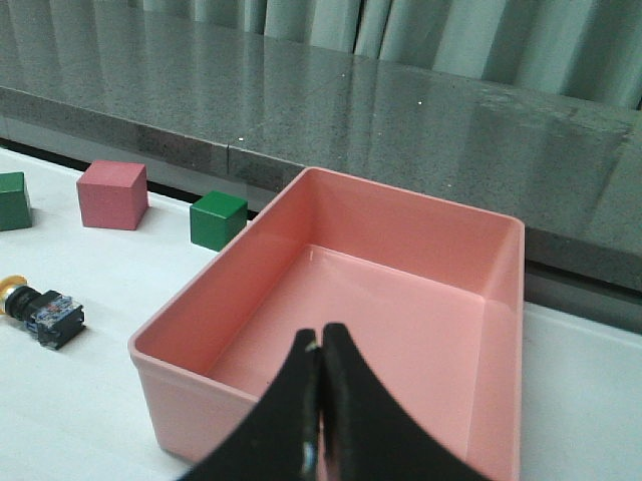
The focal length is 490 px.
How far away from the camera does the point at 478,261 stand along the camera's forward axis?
53.2 centimetres

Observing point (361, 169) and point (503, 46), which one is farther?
point (503, 46)

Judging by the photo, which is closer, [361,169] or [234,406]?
[234,406]

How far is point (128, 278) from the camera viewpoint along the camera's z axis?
0.52 metres

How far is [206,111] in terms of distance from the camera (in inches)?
27.12

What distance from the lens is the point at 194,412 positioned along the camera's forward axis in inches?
12.19

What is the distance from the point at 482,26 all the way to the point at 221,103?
24.61 inches

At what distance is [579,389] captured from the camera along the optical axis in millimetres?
457

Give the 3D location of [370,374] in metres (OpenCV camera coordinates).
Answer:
(0.010, 0.026, 0.090)

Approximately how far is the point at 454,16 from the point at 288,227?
794 mm

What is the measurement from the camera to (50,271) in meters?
0.51

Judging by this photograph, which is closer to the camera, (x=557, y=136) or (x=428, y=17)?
(x=557, y=136)

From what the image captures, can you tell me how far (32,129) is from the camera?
0.70 metres

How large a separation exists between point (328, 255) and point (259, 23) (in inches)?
32.46

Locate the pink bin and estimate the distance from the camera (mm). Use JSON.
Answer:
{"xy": [507, 300], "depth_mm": 434}

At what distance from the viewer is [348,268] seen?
0.56 meters

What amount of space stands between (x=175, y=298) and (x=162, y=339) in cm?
2.9

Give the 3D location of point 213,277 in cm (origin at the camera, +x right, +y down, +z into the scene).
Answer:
(-8.2, 3.8, 38.5)
